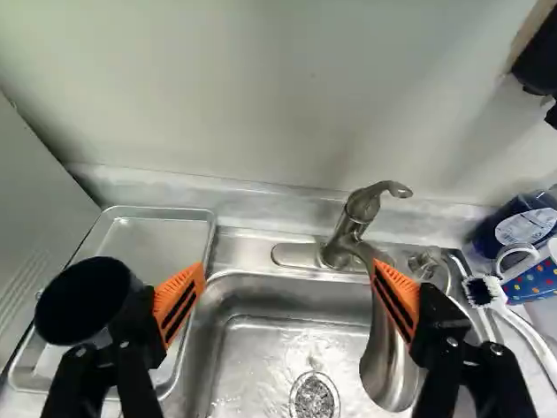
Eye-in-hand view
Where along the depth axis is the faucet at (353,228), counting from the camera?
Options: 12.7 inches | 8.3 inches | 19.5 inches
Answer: 12.7 inches
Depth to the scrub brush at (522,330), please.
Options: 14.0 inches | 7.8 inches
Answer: 14.0 inches
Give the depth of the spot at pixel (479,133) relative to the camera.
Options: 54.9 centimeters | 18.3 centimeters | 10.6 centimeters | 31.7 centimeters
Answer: 31.7 centimeters
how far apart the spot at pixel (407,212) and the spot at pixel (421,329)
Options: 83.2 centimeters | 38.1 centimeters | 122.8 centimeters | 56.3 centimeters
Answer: 38.1 centimeters
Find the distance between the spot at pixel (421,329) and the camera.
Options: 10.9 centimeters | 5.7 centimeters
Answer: 10.9 centimeters
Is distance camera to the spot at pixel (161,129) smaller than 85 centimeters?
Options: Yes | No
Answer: Yes
